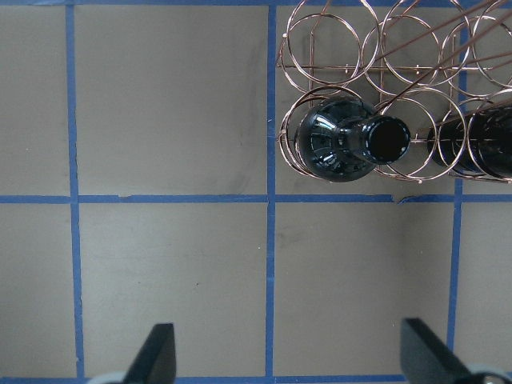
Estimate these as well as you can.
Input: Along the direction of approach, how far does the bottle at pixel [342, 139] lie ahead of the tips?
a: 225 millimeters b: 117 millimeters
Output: b
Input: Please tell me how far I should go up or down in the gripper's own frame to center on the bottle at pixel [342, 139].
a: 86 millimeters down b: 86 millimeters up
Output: b
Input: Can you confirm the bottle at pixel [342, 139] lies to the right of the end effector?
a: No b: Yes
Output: b
